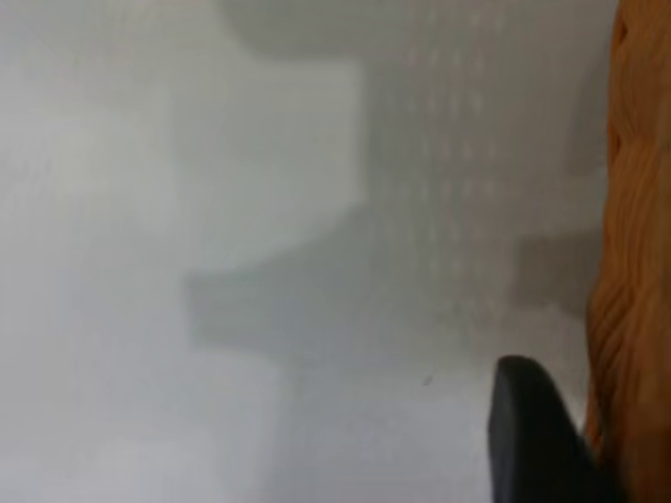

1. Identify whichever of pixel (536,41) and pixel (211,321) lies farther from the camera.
pixel (211,321)
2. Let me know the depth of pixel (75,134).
16.4 cm
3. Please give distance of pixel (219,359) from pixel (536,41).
11.8 cm
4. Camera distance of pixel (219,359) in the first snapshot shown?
18.2 cm
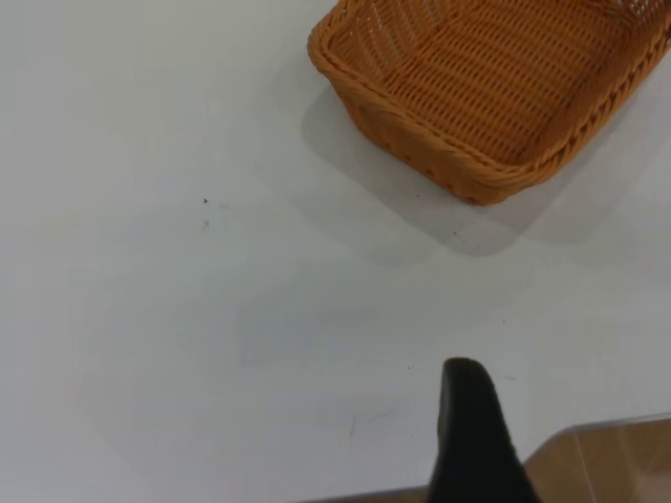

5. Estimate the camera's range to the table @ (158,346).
44.7 cm
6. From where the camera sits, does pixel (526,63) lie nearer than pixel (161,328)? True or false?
false
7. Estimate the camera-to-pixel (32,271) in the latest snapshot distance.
47.6 cm
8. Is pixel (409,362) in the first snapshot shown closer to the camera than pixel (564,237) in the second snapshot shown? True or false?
true
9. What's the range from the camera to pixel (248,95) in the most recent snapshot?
54.3 cm
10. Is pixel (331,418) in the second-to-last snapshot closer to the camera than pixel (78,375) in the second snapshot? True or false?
true
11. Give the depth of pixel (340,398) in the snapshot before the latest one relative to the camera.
18.5 cm
